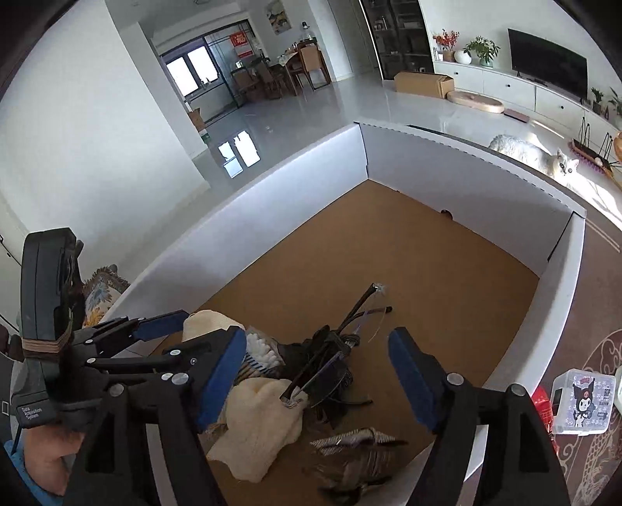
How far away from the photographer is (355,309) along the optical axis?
0.719ft

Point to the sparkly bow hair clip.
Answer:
(357, 455)

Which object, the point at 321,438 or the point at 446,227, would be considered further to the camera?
the point at 446,227

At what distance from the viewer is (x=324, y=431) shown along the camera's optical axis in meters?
0.164

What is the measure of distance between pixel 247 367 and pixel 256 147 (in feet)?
7.824

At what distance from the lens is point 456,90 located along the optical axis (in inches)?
67.21

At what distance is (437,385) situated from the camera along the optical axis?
67mm

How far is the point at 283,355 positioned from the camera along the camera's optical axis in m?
0.186

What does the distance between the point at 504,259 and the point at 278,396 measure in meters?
0.249

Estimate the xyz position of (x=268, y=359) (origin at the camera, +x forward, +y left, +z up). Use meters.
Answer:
(0.184, 0.039, -0.076)

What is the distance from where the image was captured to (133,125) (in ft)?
3.498

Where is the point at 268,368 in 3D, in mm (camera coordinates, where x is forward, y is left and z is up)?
(180, 38, -83)

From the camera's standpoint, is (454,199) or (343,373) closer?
(343,373)

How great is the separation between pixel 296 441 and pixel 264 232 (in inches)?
9.04

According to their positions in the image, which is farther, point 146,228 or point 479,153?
point 146,228

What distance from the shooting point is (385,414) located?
0.519ft

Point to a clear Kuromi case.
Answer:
(583, 400)

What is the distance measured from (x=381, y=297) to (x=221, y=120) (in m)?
4.839

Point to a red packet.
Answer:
(542, 400)

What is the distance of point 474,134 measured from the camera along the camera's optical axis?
50.41 inches

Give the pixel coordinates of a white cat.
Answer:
[536, 155]
